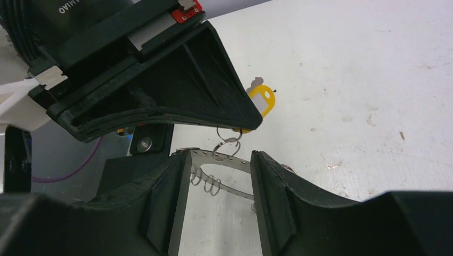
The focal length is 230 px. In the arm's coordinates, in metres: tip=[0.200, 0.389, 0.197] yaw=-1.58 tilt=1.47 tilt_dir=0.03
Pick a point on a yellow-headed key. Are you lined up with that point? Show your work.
Yellow-headed key: at (262, 101)
Where the gripper would land, going straight down: (267, 219)
Gap right in the image ≈ 0.029 m, after correcting for the viewing angle (in raw pixels, the point is left of the landing spot)
Gap up in the image ≈ 0.050 m
Image right, in the arm's axes = (cos(yaw), sin(yaw)) = (cos(-1.58), sin(-1.58)) = (-0.009, -1.000)
Image up, in the arm's axes = (-sin(yaw), cos(yaw)) = (1.000, -0.009)
Move = gap right * image right + gap up * image up = 0.029 * (-0.009, -1.000) + 0.050 * (1.000, -0.009) = (0.050, -0.029) m
Target = tip + move = (0.200, 0.389) + (0.050, -0.029) = (0.250, 0.360) m
Length of the move = sqrt(0.050^2 + (-0.029)^2) = 0.058 m
Lined up (within 0.02 m)? 0.058 >= 0.02, so no
